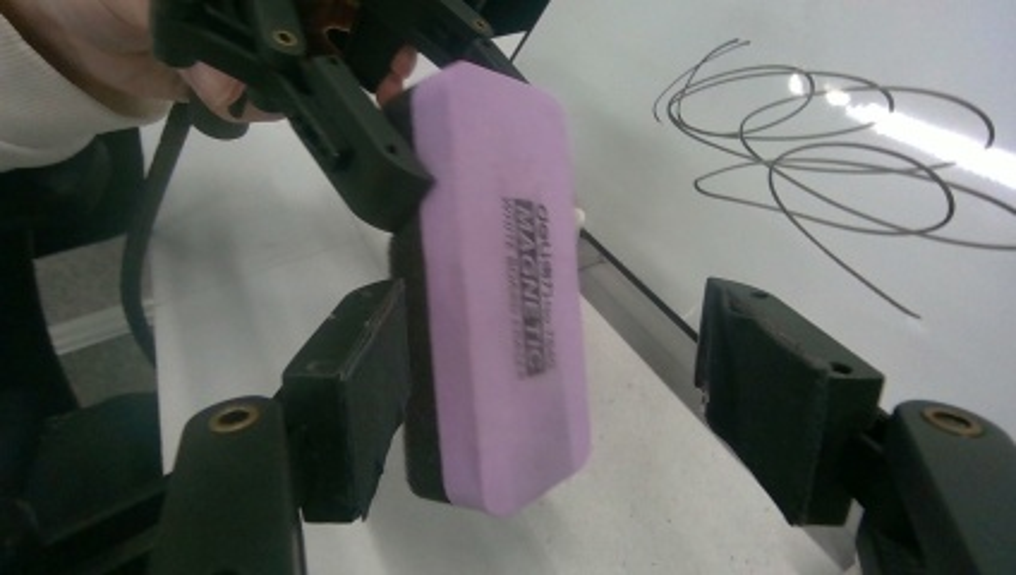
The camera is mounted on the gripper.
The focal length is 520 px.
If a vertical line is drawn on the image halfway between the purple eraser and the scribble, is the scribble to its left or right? Right.
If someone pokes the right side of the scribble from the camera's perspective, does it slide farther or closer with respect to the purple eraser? Closer.
